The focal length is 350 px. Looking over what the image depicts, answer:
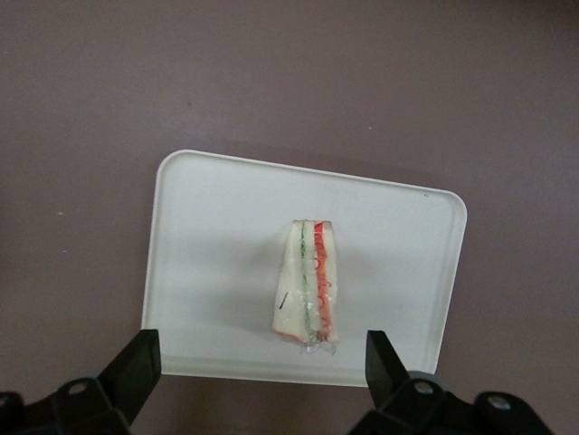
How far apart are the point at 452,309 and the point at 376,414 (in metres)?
0.429

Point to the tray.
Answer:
(207, 262)

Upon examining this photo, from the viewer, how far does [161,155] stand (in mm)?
393

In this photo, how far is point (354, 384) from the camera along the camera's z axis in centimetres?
45.6

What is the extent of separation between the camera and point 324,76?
1.330 feet

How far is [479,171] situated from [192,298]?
389 millimetres

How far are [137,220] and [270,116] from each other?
0.192 meters

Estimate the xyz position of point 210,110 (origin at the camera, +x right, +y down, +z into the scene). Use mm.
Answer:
(-92, -126, 394)

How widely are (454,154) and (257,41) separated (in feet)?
0.897

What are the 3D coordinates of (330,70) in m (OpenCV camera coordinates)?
(0.045, -0.176, 0.405)

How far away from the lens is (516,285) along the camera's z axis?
47.2 centimetres

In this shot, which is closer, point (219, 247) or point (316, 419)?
point (219, 247)

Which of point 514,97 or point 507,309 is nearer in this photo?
point 514,97

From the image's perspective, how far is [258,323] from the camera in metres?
0.428

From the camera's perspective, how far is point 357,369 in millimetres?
454

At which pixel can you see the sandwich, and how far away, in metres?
(307, 283), 0.378 metres

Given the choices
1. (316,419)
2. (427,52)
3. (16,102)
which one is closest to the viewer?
(16,102)

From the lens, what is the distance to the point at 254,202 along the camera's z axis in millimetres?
411

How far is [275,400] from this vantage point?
447 millimetres
